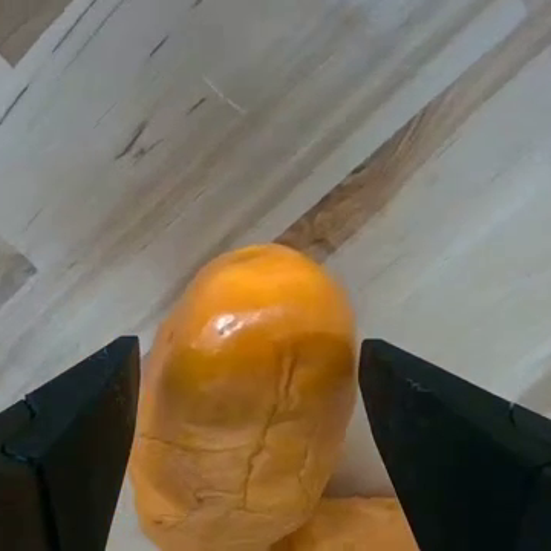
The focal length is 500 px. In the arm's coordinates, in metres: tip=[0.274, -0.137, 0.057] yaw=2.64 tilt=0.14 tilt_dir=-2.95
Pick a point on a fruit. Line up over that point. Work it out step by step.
Fruit: pixel (248, 384)
Spot straight below the gripper: (246, 362)
Error right in the picture ~ 0.001 m
Error up in the picture ~ -0.005 m
Picture right, in the arm's axes = (cos(yaw), sin(yaw)) = (cos(2.64), sin(2.64)) = (-0.877, 0.481)
Picture up, in the arm's axes = (-sin(yaw), cos(yaw)) = (-0.481, -0.877)
Move = error right * picture right + error up * picture up = 0.001 * (-0.877, 0.481) + (-0.005) * (-0.481, -0.877) = (0.002, 0.005) m
Target = tip + move = (0.274, -0.137) + (0.002, 0.005) = (0.276, -0.132) m
Length of the move = sqrt(0.002**2 + 0.005**2) = 0.005 m
Lined up before the move (within 0.02 m)? 0.005 < 0.02, so yes
